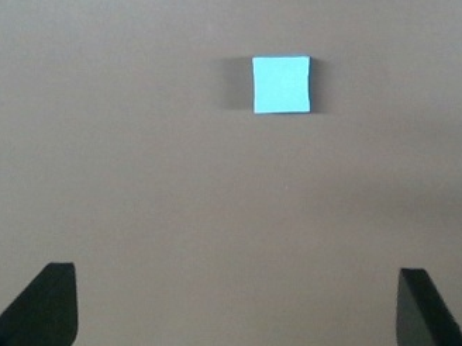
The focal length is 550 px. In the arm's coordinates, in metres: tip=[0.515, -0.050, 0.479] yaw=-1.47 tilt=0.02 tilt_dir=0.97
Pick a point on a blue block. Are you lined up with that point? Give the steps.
Blue block: at (282, 76)
Going straight down, the gripper lands at: (270, 114)
Gap right in the image ≈ 0.016 m
Gap up in the image ≈ 0.048 m
Image right, in the arm's axes = (cos(yaw), sin(yaw)) = (cos(-1.47), sin(-1.47)) = (0.101, -0.995)
Image up, in the arm's axes = (-sin(yaw), cos(yaw)) = (0.995, 0.101)
Move = gap right * image right + gap up * image up = 0.016 * (0.101, -0.995) + 0.048 * (0.995, 0.101) = (0.049, -0.011) m
New position = tip + move = (0.515, -0.050) + (0.049, -0.011) = (0.564, -0.061) m
Distance to move = sqrt(0.049^2 + (-0.011)^2) = 0.050 m
Lined up (within 0.02 m)? 0.050 >= 0.02, so no
